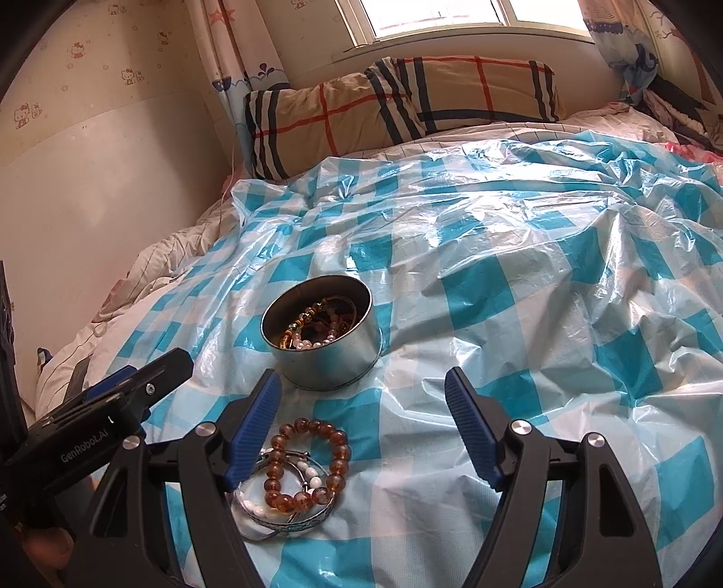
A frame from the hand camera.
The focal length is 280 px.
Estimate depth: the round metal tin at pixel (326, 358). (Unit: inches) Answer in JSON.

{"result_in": 7.9}

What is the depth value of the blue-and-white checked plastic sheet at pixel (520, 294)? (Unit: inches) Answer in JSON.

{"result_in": 7.6}

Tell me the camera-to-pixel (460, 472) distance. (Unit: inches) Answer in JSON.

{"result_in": 4.6}

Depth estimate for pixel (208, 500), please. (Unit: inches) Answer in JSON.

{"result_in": 1.8}

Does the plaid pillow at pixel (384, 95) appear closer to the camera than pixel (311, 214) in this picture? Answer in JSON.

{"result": false}

